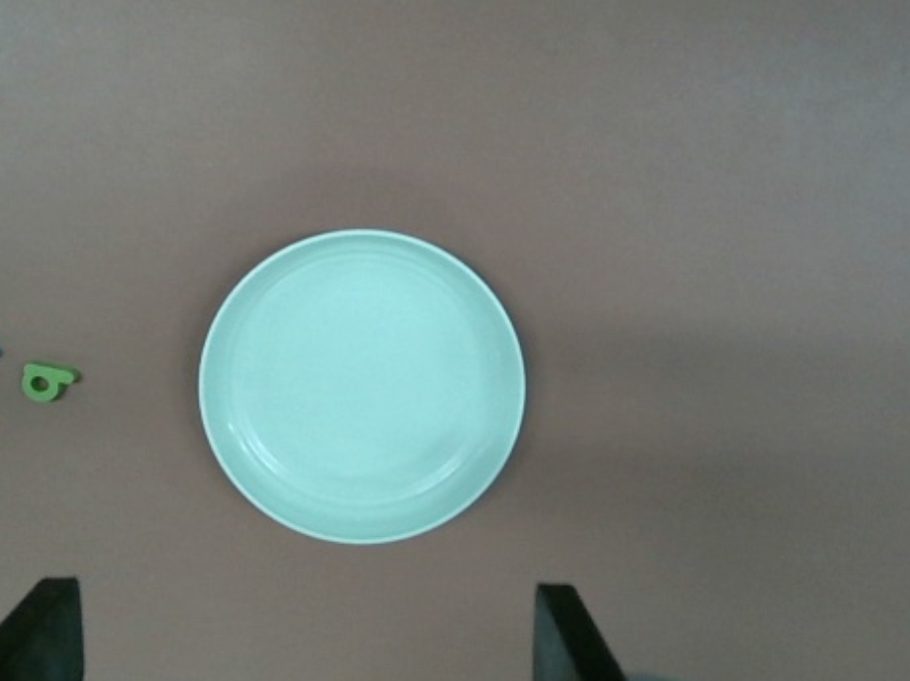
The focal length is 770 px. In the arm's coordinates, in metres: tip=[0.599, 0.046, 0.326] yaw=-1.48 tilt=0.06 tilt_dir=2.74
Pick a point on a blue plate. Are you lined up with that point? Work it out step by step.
Blue plate: pixel (363, 365)
Where the gripper would land: (357, 328)
Offset right in the image ≈ 0.003 m
Offset up in the image ≈ -0.023 m
Image right, in the arm's axes = (cos(yaw), sin(yaw)) = (cos(-1.48), sin(-1.48)) = (0.091, -0.996)
Image up, in the arm's axes = (-sin(yaw), cos(yaw)) = (0.996, 0.091)
Move = offset right × image right + offset up × image up = 0.003 × (0.091, -0.996) + (-0.023) × (0.996, 0.091) = (-0.023, -0.005) m
New position = tip + move = (0.599, 0.046) + (-0.023, -0.005) = (0.576, 0.041) m
Length of the move = √((-0.023)² + (-0.005)²) = 0.024 m
Lined up (within 0.02 m)? 0.024 ≥ 0.02, so no
